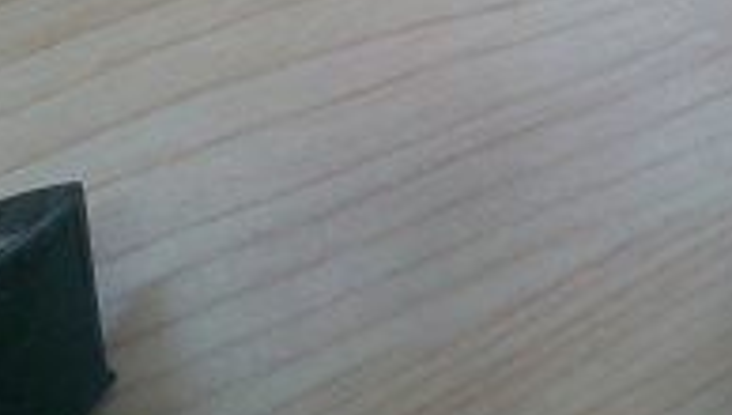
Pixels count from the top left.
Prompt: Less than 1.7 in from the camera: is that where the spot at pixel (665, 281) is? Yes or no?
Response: no

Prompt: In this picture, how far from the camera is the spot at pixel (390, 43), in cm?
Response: approximately 11.7 cm

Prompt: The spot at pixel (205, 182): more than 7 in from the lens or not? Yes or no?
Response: no

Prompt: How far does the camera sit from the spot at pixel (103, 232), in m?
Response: approximately 0.107 m

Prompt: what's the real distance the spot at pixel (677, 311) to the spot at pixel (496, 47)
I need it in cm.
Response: approximately 4.4 cm

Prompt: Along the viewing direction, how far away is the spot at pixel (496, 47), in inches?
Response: approximately 4.6 in

